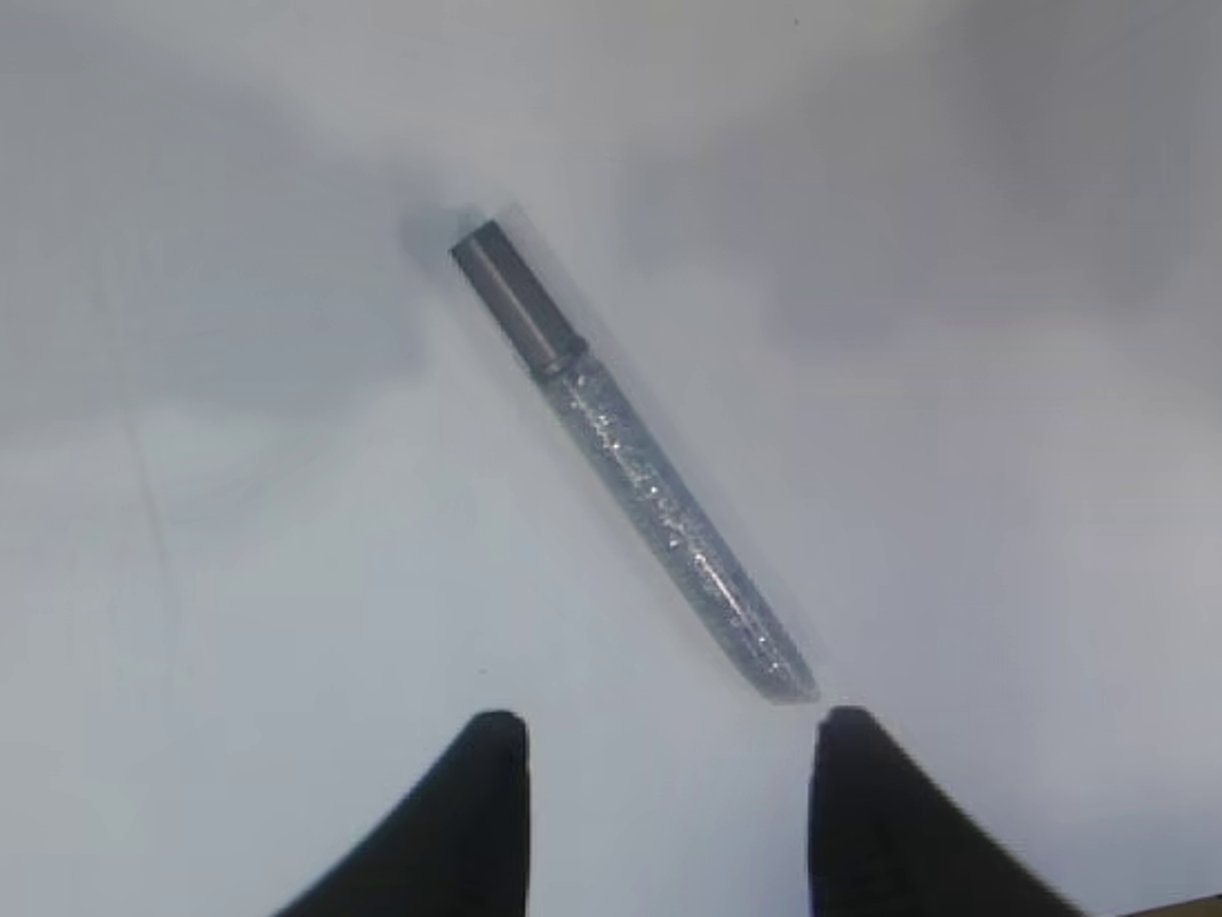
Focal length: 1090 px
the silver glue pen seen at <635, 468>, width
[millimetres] 15 millimetres
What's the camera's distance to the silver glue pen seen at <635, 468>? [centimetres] 23.6 centimetres
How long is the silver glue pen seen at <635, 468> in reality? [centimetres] 12.7 centimetres
